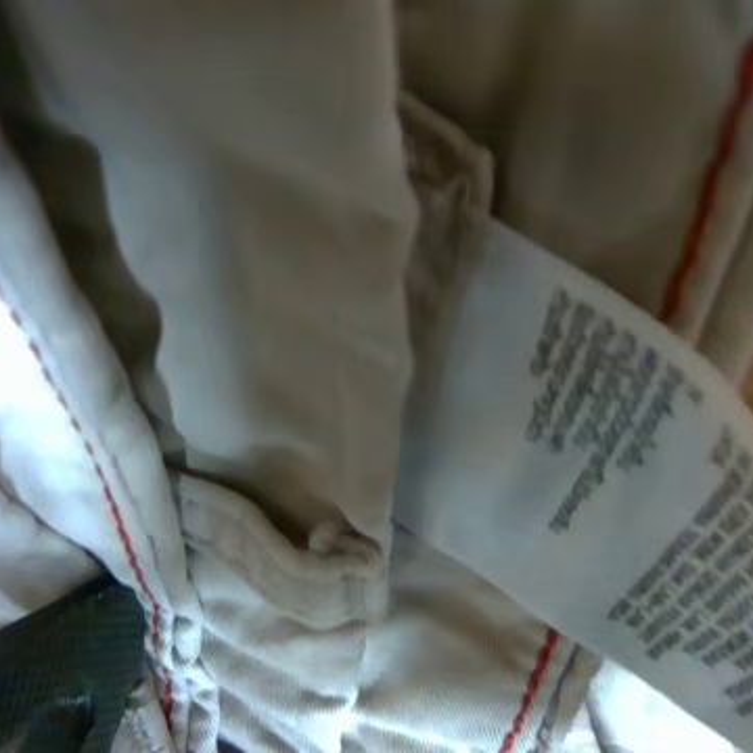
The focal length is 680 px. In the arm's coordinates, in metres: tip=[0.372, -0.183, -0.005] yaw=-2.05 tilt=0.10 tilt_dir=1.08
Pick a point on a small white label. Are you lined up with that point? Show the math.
Small white label: at (599, 484)
Where the gripper would land: (463, 618)
Gap right in the image: about 0.015 m
Gap up in the image: about 0.032 m
Image right, in the arm's axes = (cos(yaw), sin(yaw)) = (cos(-2.05), sin(-2.05)) = (-0.461, -0.887)
Image up, in the arm's axes = (-sin(yaw), cos(yaw)) = (0.887, -0.461)
Move = gap right * image right + gap up * image up = 0.015 * (-0.461, -0.887) + 0.032 * (0.887, -0.461) = (0.021, -0.028) m
Target = tip + move = (0.372, -0.183) + (0.021, -0.028) = (0.393, -0.211) m
Length of the move = sqrt(0.021^2 + (-0.028)^2) = 0.035 m
Lined up (within 0.02 m)? 0.035 >= 0.02, so no
